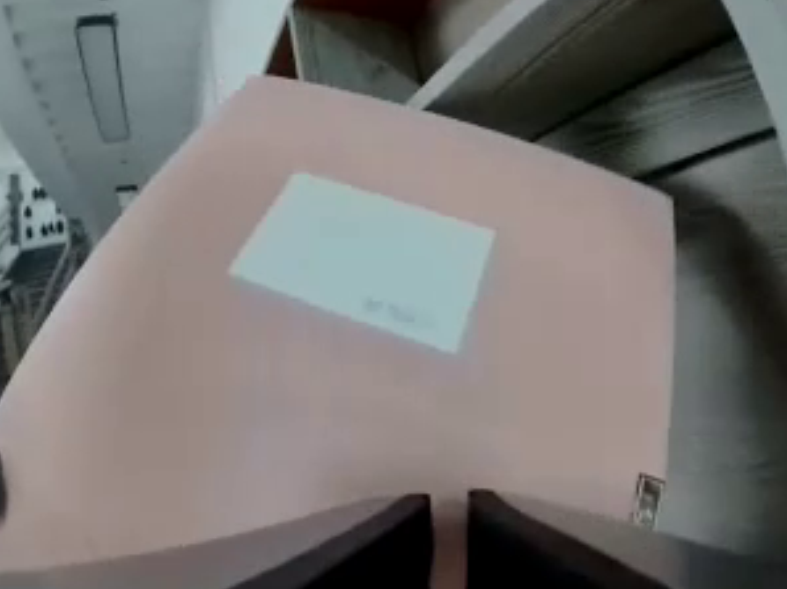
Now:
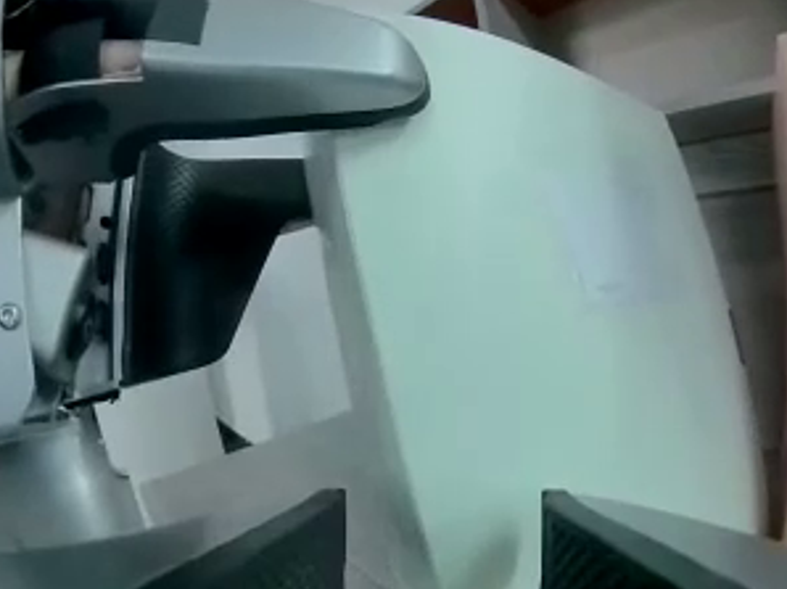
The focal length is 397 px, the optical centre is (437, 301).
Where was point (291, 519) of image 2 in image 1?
on the gripper
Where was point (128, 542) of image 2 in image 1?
on the gripper
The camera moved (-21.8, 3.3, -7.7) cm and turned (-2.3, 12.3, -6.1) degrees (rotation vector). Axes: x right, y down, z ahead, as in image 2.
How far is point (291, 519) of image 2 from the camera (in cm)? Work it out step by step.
Match in image 1: it moves with the camera, so can't triangulate
Depth ≈ 7.5 cm
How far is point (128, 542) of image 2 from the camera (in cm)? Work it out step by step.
Match in image 1: it moves with the camera, so can't triangulate
Depth ≈ 5.2 cm
